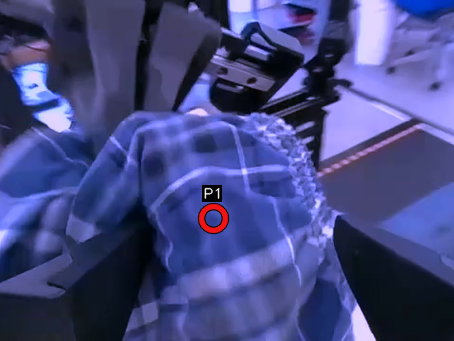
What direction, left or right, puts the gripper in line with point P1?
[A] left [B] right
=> A
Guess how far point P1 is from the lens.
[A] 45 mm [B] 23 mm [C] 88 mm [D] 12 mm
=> C
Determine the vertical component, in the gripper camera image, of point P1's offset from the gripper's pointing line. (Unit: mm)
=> 14 mm up.
